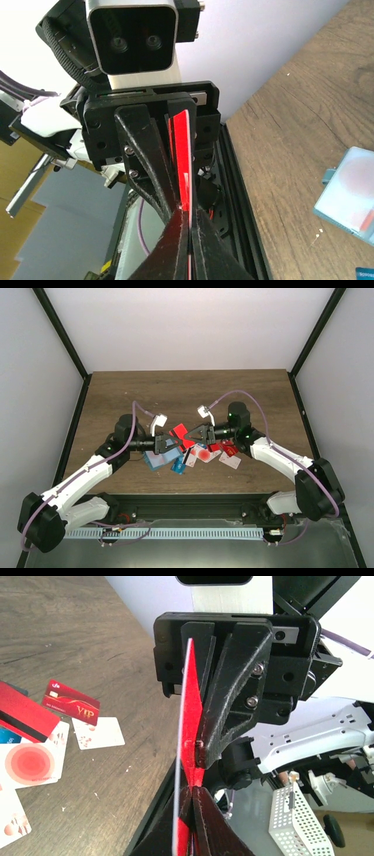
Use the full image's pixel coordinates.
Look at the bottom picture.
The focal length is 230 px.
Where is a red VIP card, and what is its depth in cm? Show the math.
Position in the image: (70, 701)
Edges: (46, 691), (99, 713)
Size in pixels = √((99 − 46)² + (713 − 691)²) = 57 px
Physical size ≈ 8.6 cm
Depth = focal length × physical size ÷ size in pixels = 230 × 8.6 ÷ 57 = 34.7 cm
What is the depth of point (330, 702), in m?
0.589
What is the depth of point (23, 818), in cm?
24.5
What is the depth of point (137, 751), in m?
0.424
